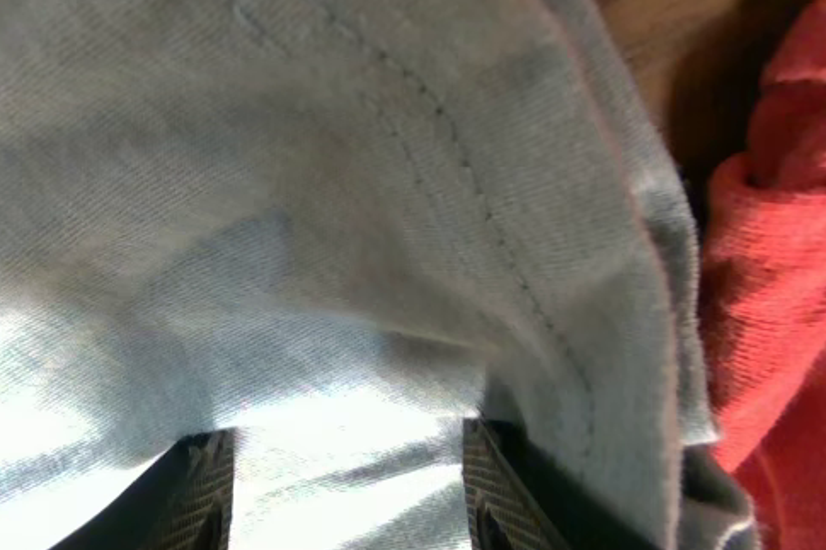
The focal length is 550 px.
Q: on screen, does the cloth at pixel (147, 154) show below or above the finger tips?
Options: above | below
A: above
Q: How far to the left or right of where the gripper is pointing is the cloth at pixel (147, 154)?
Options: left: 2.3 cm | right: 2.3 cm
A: left: 2.3 cm
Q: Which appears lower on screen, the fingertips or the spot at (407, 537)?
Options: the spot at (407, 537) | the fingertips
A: the spot at (407, 537)
